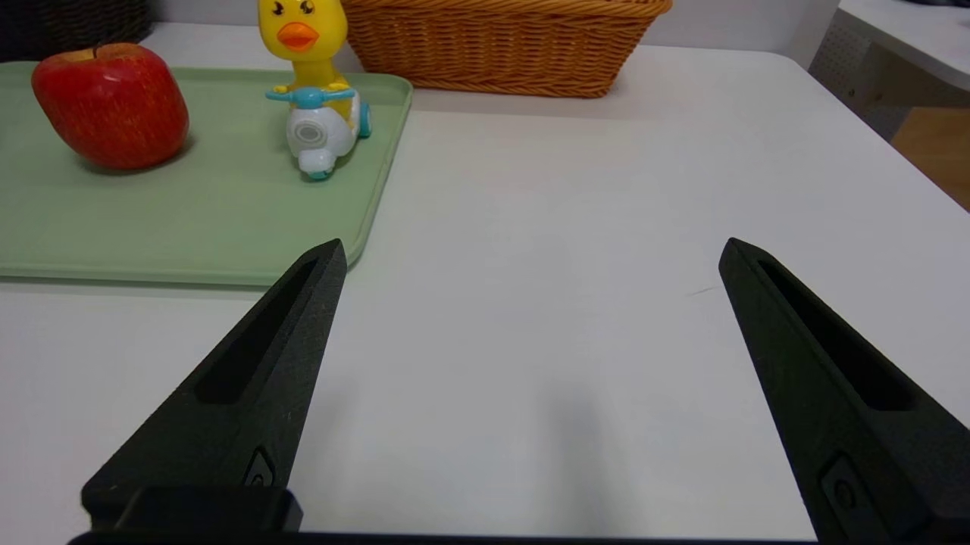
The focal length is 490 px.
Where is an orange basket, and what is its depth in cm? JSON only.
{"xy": [499, 45], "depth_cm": 40.8}
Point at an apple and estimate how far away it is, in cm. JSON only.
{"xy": [110, 102], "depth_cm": 29.7}
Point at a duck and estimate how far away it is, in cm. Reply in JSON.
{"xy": [314, 99], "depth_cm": 30.6}
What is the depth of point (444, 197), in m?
0.327
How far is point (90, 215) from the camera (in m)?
0.297
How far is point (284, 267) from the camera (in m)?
0.267
